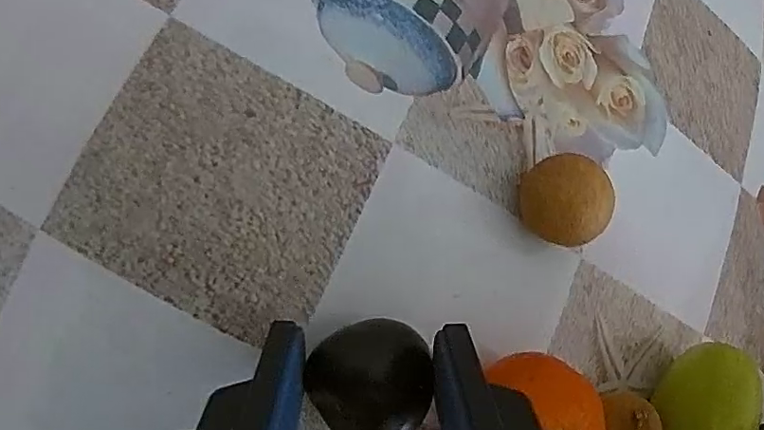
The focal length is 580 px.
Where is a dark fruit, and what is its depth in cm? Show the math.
Position in the image: (370, 380)
Edge pixels: (323, 417), (426, 347)
Span in pixels = √((426 − 323)² + (417 − 347)²) = 125 px
True span ≈ 2.7 cm
Distance = focal length × true span ÷ span in pixels = 580 × 2.7 ÷ 125 = 12.5 cm
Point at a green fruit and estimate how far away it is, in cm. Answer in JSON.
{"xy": [707, 401], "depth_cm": 13.9}
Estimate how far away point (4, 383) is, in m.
0.111
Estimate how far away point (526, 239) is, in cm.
16.0
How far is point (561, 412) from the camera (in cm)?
11.9
